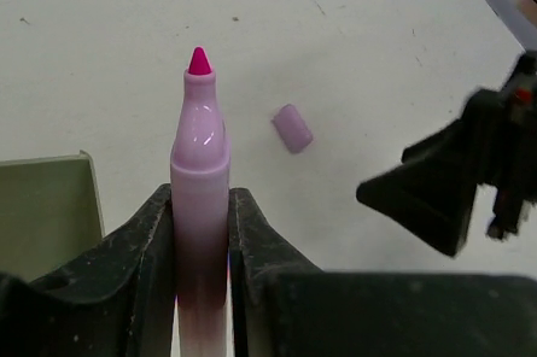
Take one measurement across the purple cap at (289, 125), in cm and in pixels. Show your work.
True size ≈ 4.2 cm
Opposite edges: (280, 110), (304, 148)
Size in pixels = √((304 − 280)² + (148 − 110)²) = 45 px
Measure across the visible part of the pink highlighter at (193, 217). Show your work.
True size ≈ 1.3 cm
Opposite edges: (174, 217), (227, 217)
Size in pixels = 227 − 174 = 53 px
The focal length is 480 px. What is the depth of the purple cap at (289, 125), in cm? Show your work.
Depth = focal length × true size / size in pixels = 480 × 4.2 / 45 = 44.8 cm
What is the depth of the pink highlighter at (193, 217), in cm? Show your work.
Depth = focal length × true size / size in pixels = 480 × 1.3 / 53 = 11.8 cm
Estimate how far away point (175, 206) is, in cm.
11.7
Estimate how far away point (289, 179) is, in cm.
43.5
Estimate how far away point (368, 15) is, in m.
0.56
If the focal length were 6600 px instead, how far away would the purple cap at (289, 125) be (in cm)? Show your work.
Depth = focal length × true size / size in pixels = 6600 × 4.2 / 45 = 616.0 cm
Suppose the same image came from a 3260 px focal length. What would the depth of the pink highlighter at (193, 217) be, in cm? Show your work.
Depth = focal length × true size / size in pixels = 3260 × 1.3 / 53 = 80.0 cm
